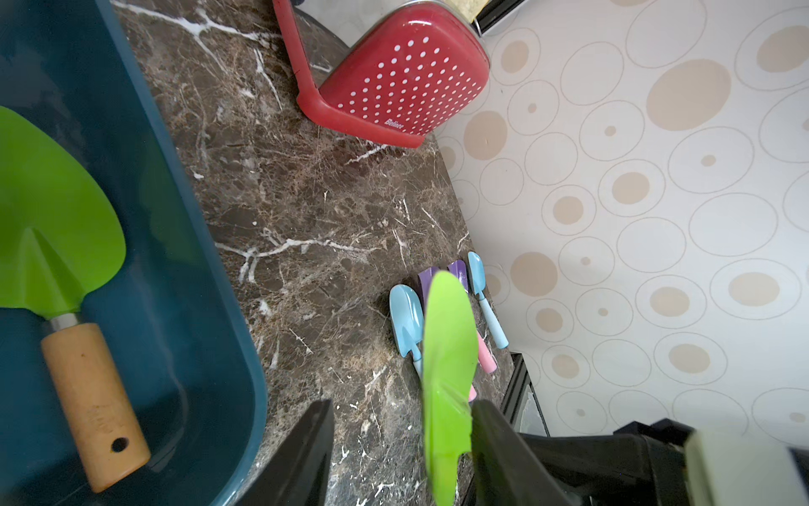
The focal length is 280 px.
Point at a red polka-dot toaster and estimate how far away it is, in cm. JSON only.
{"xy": [414, 71], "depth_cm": 33.5}
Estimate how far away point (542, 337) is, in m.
0.713
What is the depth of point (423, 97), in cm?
39.3
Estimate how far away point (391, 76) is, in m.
0.332
